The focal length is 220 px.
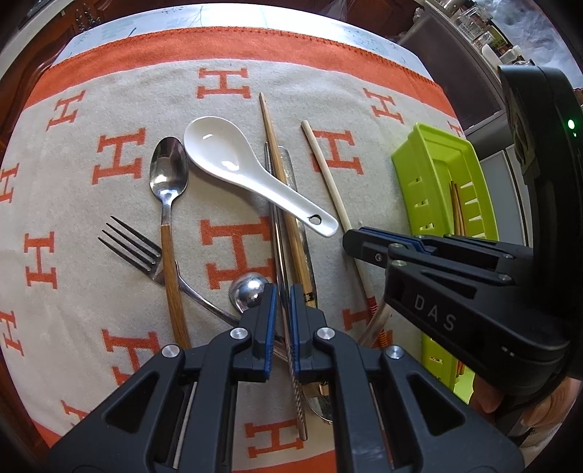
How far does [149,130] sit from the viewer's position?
13.8 cm

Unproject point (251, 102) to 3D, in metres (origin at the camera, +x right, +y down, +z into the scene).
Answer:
(-0.028, -0.105, 0.165)

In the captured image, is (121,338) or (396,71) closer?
(121,338)

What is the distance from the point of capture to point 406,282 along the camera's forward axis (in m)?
0.077

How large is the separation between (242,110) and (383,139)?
137 millimetres

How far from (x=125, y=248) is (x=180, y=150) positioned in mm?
75

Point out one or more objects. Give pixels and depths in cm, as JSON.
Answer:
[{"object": "wooden-handled spoon", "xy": [168, 189], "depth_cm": 13.2}, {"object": "metal chopstick", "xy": [279, 255], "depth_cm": 14.4}, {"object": "white ceramic spoon", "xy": [248, 171], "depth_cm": 14.7}, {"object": "fork", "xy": [135, 247], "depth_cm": 12.2}, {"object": "small metal ladle bowl", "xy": [248, 291], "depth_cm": 13.5}, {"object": "brown bamboo chopstick", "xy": [277, 162], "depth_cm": 15.3}]

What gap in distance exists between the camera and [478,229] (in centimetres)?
18.9

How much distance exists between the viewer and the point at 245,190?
0.150m

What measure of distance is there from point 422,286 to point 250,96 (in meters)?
0.183

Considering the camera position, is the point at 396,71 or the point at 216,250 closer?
the point at 216,250

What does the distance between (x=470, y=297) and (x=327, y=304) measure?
10.6 centimetres

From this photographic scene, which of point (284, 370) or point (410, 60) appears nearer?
point (284, 370)

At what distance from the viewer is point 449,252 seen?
0.366 feet

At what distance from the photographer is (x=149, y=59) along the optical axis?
148mm

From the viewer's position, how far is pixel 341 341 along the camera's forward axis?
7.4 centimetres

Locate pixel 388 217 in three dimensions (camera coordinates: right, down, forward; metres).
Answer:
(0.088, -0.010, 0.178)

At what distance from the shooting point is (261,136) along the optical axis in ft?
0.529
